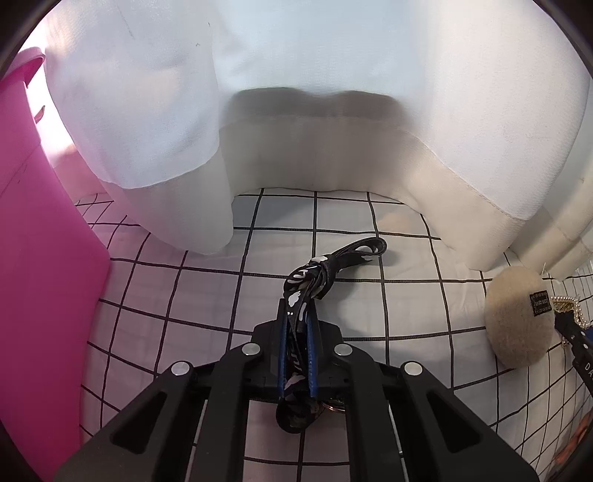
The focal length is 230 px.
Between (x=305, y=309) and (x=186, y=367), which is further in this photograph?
(x=305, y=309)

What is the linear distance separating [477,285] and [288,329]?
0.530 feet

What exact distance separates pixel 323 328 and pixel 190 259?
0.396 ft

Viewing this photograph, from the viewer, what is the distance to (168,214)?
136 mm

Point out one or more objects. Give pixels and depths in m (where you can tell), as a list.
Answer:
- checked cloth [408, 297]: 0.144 m
- black strap [334, 260]: 0.133 m
- pink box [37, 278]

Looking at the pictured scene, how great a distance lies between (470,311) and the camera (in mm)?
133

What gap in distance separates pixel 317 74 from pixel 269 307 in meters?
0.160

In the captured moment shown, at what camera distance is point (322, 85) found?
126 mm

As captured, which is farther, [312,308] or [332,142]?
[332,142]

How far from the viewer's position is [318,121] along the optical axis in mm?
149

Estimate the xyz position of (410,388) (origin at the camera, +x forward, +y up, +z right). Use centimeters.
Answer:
(5.4, -4.3, 3.5)

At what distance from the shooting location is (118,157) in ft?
0.312

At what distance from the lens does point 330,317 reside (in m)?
0.139

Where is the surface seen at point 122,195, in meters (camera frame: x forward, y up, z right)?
(0.117, 0.035, -0.117)

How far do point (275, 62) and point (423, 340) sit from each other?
211mm

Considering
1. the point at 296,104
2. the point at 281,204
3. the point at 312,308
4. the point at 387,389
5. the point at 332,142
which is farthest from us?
the point at 281,204

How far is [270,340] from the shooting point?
85 millimetres

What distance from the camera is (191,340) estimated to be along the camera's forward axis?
129 mm
